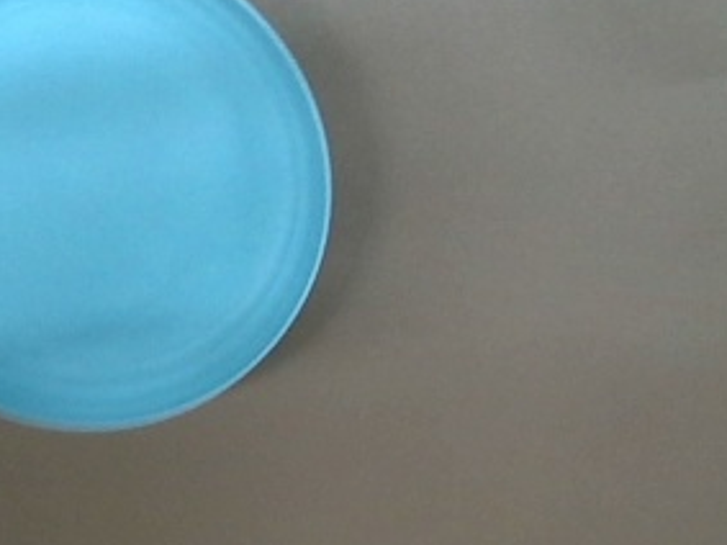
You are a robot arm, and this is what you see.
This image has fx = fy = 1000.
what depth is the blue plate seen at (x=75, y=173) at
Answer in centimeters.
39.1
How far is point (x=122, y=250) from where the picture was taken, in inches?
15.8
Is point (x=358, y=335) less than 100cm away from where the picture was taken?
yes
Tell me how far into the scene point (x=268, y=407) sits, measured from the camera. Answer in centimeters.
43.3
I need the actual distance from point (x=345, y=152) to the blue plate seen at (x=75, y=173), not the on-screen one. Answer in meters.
0.109
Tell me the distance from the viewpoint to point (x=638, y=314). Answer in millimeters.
438
